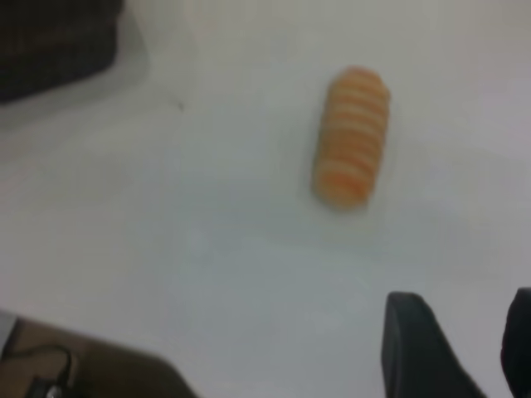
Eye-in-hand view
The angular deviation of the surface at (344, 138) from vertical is 83°.
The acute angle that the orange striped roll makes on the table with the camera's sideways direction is 76°.
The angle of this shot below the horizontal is 64°.
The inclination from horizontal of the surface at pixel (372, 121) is 23°.
